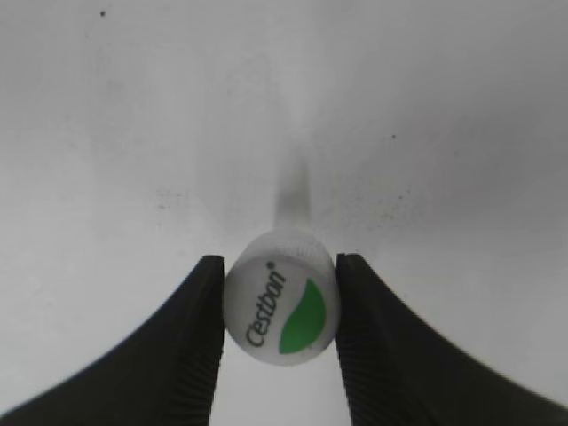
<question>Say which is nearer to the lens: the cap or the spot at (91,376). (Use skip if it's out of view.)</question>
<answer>spot at (91,376)</answer>
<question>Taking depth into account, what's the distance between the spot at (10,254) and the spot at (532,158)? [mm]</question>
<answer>176</answer>
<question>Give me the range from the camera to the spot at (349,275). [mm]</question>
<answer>103</answer>
